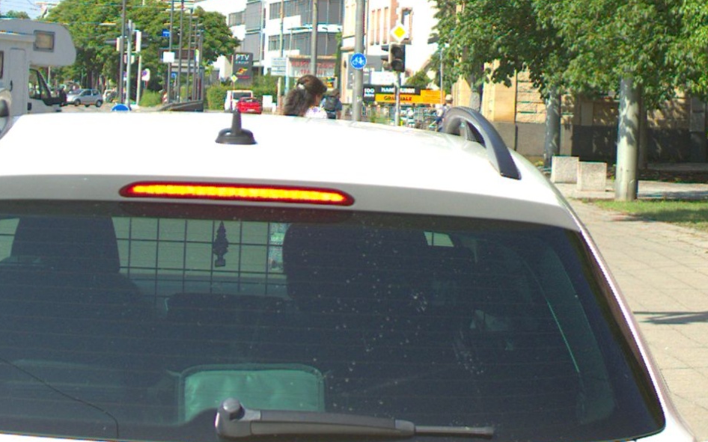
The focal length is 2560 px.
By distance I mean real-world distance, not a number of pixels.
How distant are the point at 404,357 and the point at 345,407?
11cm

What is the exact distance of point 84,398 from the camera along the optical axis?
145 inches

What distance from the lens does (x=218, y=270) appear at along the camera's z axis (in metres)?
3.94

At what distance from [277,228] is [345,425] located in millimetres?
367

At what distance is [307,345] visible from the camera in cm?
373

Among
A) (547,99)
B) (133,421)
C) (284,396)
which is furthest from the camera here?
(547,99)

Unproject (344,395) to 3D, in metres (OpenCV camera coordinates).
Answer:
(-0.01, 0.25, 3.72)

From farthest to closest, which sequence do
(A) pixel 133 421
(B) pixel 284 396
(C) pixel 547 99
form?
(C) pixel 547 99
(B) pixel 284 396
(A) pixel 133 421

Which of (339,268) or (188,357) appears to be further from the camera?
(339,268)

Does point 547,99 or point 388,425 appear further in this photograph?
point 547,99

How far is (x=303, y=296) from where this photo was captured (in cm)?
378

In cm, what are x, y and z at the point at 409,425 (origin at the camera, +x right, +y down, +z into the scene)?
(8, 29, 371)

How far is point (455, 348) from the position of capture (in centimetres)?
376

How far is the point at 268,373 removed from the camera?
12.3 feet

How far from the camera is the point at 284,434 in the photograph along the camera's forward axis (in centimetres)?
376

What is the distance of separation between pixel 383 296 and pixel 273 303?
0.54 feet

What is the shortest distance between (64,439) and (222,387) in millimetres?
270

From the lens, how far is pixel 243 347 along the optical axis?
3.82 m

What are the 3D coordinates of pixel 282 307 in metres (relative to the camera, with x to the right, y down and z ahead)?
(-0.11, 0.13, 3.85)

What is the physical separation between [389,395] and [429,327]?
0.12 m

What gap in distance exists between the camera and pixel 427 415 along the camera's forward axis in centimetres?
372

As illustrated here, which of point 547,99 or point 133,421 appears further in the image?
point 547,99

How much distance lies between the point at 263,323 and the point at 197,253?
0.22 metres
